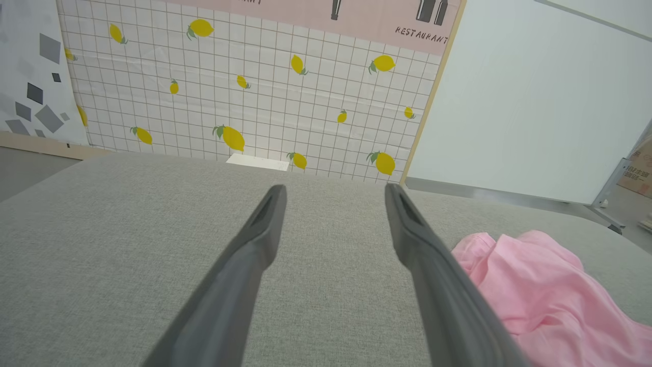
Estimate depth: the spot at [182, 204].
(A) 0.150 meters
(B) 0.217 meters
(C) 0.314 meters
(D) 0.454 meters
C
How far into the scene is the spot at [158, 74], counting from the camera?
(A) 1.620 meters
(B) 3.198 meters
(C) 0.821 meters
C
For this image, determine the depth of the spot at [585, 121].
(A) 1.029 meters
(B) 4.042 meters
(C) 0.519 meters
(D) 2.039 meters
A
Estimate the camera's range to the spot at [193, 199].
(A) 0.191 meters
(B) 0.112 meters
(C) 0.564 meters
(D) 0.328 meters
D
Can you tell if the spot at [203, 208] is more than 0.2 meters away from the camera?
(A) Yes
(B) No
A
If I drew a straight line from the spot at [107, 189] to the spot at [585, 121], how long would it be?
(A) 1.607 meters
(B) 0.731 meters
A
